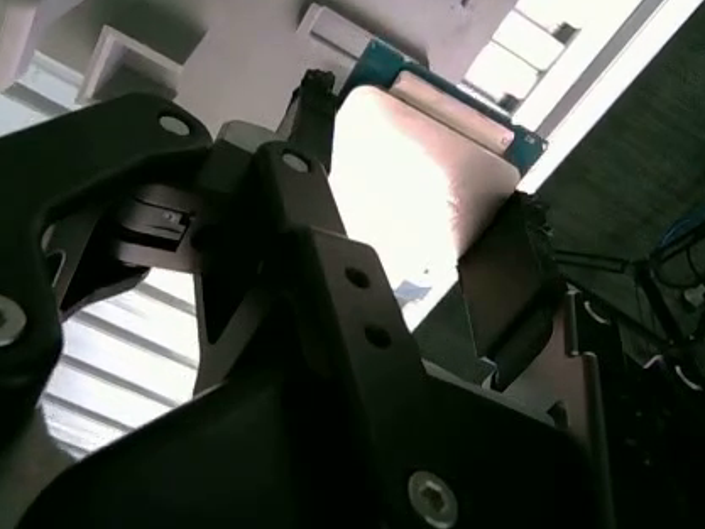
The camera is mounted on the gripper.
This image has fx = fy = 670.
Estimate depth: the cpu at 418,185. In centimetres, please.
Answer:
14.4 centimeters
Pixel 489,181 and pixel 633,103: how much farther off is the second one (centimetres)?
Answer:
104.2 centimeters
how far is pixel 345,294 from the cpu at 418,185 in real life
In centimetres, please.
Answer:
6.6 centimeters
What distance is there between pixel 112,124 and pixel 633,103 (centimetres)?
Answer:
124.5 centimeters
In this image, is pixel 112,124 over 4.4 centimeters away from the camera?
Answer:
yes
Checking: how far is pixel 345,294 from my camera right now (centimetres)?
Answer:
8.2 centimeters
